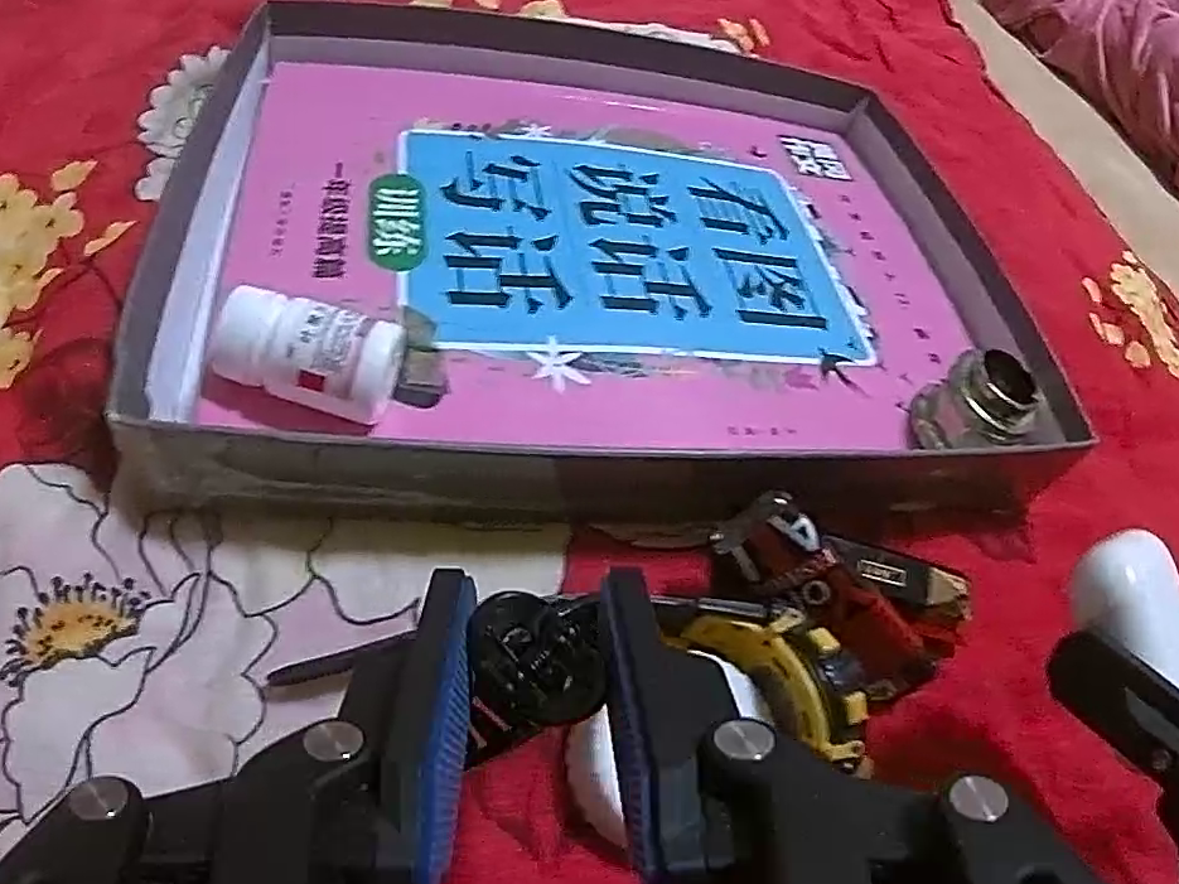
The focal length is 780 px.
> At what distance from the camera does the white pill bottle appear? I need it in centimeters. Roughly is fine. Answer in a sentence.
It's 18 centimetres away.
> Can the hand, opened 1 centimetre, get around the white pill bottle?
no
